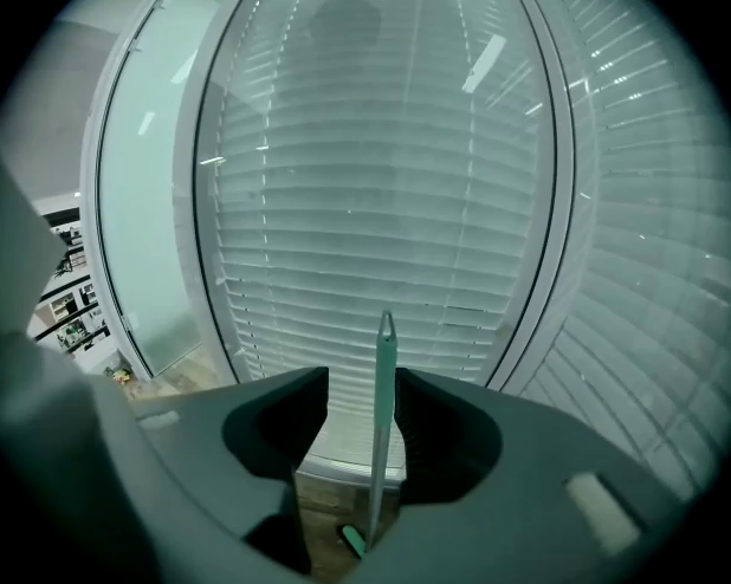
<question>What depth would a depth sensor at the camera report for point (439, 354) in centimeters? Roughly is fine. Format: JSON</question>
<answer>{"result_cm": 21}</answer>
<question>From this vantage point, how far off is point (199, 252) in centimeters? Roughly is fine. Format: JSON</question>
<answer>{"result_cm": 18}</answer>
<question>Along the viewing direction, how far away is point (232, 168) in centimeters? Roughly is fine. Format: JSON</question>
<answer>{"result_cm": 15}</answer>
<question>I'd like the distance from the camera to point (269, 159). Report lengths in centimeters. Roughly is fine. Format: JSON</question>
<answer>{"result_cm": 15}</answer>
<question>What's the depth to point (245, 166) in centimeters? Roughly is fine. Format: JSON</question>
<answer>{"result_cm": 15}</answer>
